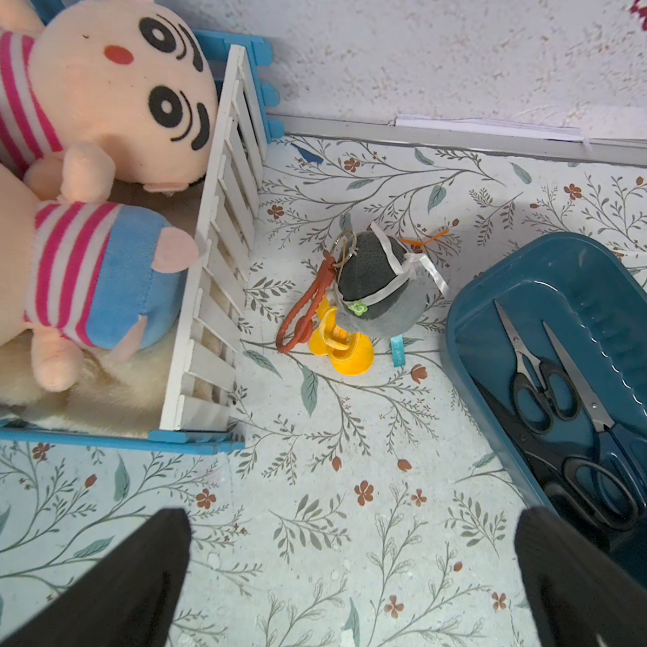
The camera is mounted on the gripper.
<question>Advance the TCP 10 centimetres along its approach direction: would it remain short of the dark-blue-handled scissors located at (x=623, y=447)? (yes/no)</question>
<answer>yes</answer>
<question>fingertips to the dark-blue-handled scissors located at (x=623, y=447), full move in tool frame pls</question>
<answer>It's 0.219 metres to the right, 0.137 metres down and 0.163 metres forward in the gripper's frame.</answer>
